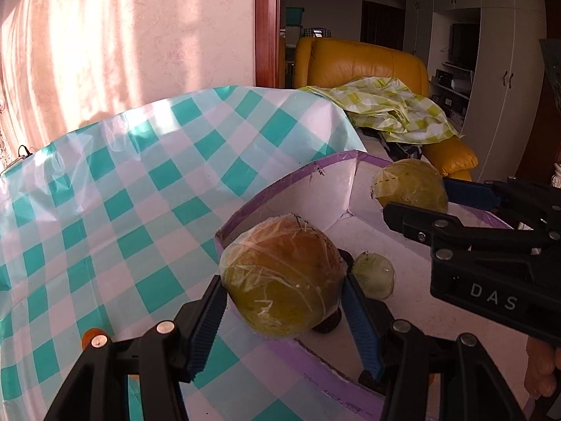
Q1. Tell me how wide the brownish plastic-wrapped fruit located at x=282, y=276 is. Answer in cm. Digits only.
A1. 5.4

Q2. Distance of the small pale green fruit located at x=374, y=280 from the lens (cm)? Digits only.
A2. 25.3

Q3. Which is the closer of the two, the greener wrapped fruit located at x=409, y=190 or the box?
A3. greener wrapped fruit

Q4. Please compute the straight-line distance between the box located at x=286, y=194 and the greener wrapped fruit located at x=409, y=190. Answer in cm. Digits only.
A4. 15.1

